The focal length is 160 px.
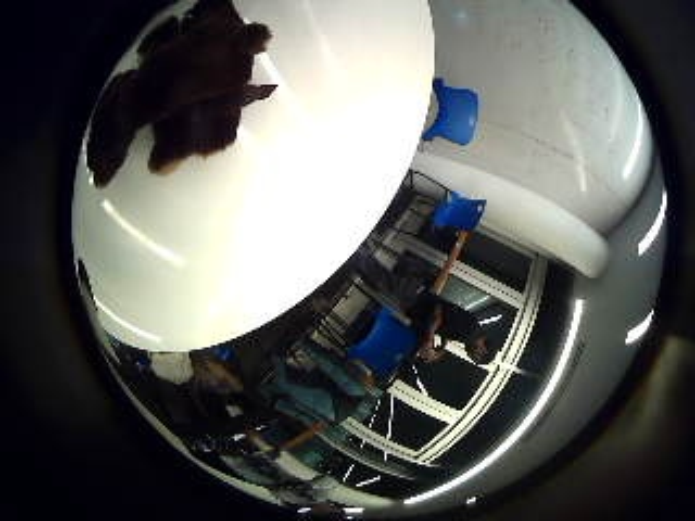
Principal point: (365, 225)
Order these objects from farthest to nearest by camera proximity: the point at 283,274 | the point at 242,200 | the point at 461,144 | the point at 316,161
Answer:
1. the point at 461,144
2. the point at 283,274
3. the point at 316,161
4. the point at 242,200

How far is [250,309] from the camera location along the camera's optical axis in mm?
245

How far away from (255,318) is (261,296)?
2.50 inches

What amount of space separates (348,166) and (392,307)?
2207 mm

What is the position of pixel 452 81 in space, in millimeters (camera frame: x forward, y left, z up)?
(1166, -814, 1360)

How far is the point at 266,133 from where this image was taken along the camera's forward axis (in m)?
0.170

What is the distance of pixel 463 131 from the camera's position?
1054 mm

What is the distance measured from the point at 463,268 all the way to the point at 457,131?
2159 mm

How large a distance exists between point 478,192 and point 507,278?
7.180ft

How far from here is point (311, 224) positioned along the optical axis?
300 mm

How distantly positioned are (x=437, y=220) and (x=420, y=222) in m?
1.521

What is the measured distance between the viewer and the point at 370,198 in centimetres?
42.7

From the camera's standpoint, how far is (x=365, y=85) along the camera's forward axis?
25.3cm

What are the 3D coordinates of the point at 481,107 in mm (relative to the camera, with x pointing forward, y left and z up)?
(1196, -1098, 1113)

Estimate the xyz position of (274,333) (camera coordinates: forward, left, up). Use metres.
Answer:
(1.374, 1.015, -1.208)

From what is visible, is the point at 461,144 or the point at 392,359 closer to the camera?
the point at 392,359

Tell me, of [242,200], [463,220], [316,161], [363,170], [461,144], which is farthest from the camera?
[463,220]

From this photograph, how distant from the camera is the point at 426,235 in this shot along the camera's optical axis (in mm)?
3182

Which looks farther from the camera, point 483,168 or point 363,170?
point 483,168

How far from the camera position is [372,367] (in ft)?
3.210

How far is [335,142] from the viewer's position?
26.4 centimetres

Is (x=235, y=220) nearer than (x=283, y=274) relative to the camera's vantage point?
Yes

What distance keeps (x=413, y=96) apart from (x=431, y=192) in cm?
204.4
